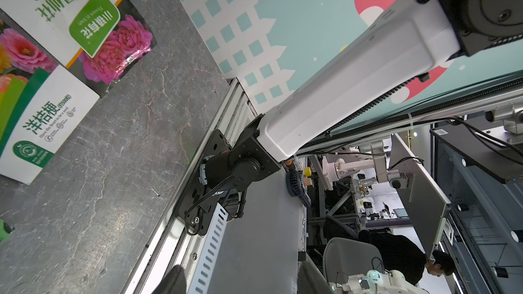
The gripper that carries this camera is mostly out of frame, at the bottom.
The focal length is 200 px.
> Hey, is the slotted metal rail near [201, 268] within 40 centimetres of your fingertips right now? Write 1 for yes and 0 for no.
1
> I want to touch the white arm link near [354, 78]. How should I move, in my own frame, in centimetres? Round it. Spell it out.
right: twelve centimetres, up: seven centimetres, forward: sixteen centimetres
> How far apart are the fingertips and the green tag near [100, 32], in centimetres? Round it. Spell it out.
thirty-two centimetres
